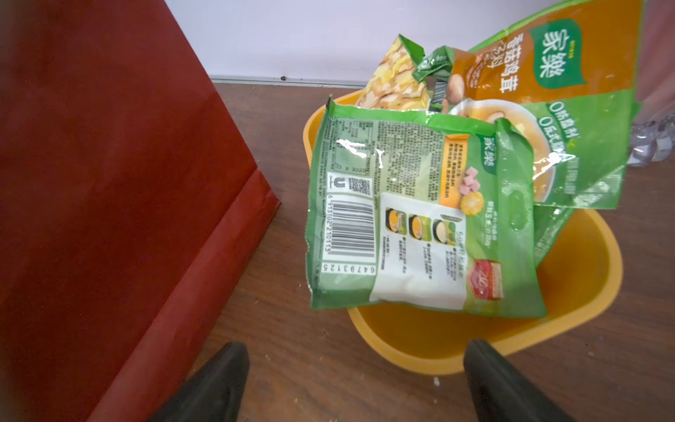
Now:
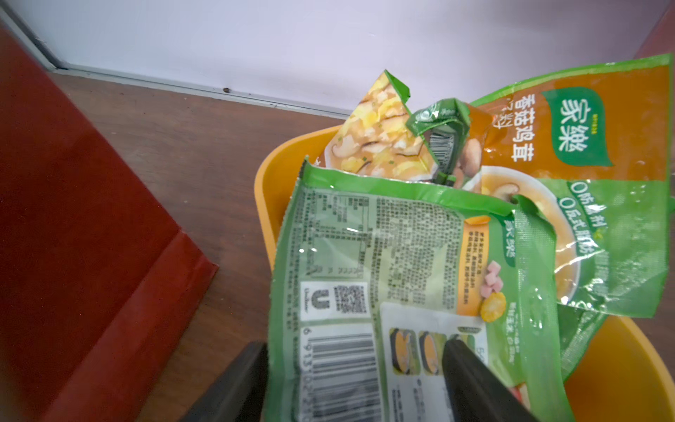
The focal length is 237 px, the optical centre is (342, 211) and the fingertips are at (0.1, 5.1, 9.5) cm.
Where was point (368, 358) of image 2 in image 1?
[368, 216]
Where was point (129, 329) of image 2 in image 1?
[231, 224]
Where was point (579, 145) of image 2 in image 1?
[558, 70]
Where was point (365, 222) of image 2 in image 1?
[370, 137]
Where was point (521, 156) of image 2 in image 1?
[507, 87]
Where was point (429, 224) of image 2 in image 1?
[416, 138]
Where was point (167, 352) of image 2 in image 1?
[252, 249]
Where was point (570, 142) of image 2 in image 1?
[550, 69]
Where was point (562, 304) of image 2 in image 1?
[538, 205]
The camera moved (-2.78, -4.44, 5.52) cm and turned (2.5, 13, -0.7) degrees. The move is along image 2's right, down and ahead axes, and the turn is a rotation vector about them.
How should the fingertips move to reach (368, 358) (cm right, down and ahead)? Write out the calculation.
In image 1: (368, 216)
Lens distortion: small
With the camera's turn undone = (368, 216) rotated by (-2.5, -13, 0.7) degrees = (314, 226)
Shift in y = 226 − 358 = -132 px
Pixels from centre = 226 − 211 = 15 px
Depth = (focal length × move down − pixels from centre × move ahead) / shift = (237 × (-4.44) − 15 × 5.52) / (-132) = (-1052.28 − 82.8) / (-132) = -1135.08 / (-132) = 8.6 cm
Right of the camera ≈ 0.9 cm
Down from the camera ≈ 5.0 cm
Offset = (right, down, depth) − fingertips = (0.9, 5.0, 8.6) − (0.1, 5.1, 9.5) = (0.8, -0.1, -0.9) cm
Between the fingers? yes
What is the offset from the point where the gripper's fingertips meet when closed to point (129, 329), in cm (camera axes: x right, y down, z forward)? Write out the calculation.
In image 1: (231, 224)
Lens distortion: small
With the camera's turn undone = (231, 224) rotated by (-2.5, -13, 0.7) degrees = (155, 235)
Shift in y = 235 − 329 = -94 px
Pixels from centre = 235 − 211 = 24 px
Depth = (focal length × move down − pixels from centre × move ahead) / shift = (237 × (-4.44) − 24 × 5.52) / (-94) = (-1052.28 − 132.48) / (-94) = -1184.76 / (-94) = 12.6 cm
Right of the camera ≈ -11.4 cm
Down from the camera ≈ 5.9 cm
Offset = (right, down, depth) − fingertips = (-11.4, 5.9, 12.6) − (0.1, 5.1, 9.5) = (-11.5, 0.8, 3.1) cm
Between the fingers? no
